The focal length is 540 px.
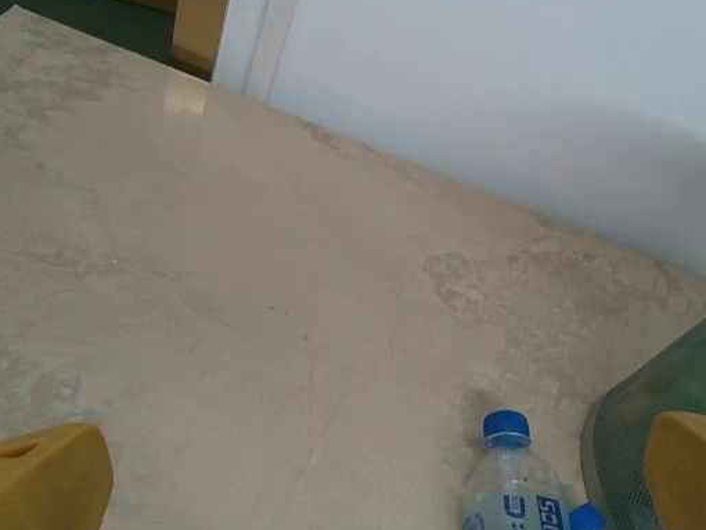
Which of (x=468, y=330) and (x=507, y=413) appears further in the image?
(x=468, y=330)

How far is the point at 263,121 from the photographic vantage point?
549 millimetres

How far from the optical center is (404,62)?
54.4 centimetres

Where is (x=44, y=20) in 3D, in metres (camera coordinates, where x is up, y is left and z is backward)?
(0.240, 0.301, -0.523)

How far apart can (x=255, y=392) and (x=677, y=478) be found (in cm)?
31.5

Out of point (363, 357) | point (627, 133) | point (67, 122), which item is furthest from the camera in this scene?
point (627, 133)

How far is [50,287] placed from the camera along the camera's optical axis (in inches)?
14.36

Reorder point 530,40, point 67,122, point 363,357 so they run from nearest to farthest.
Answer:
1. point 363,357
2. point 67,122
3. point 530,40

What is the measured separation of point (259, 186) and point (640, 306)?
43.2 centimetres

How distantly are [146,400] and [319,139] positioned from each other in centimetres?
32.3

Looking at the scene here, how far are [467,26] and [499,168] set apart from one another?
0.170 meters

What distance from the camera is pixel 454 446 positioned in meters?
0.400

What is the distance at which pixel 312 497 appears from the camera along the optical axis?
0.343 metres

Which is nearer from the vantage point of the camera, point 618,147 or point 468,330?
point 468,330

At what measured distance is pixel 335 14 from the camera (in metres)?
0.519

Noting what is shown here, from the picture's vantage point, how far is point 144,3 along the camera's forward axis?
73.39 inches

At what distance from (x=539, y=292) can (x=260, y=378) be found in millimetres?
303

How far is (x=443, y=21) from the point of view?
508 millimetres

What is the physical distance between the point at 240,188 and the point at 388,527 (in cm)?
29.6

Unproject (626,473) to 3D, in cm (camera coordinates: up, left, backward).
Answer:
(-15.2, -19.9, -39.0)

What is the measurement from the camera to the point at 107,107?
0.483 m

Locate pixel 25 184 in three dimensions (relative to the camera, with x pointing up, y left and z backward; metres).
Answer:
(0.060, 0.244, -0.404)

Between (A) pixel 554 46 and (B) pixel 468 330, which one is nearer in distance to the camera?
(B) pixel 468 330
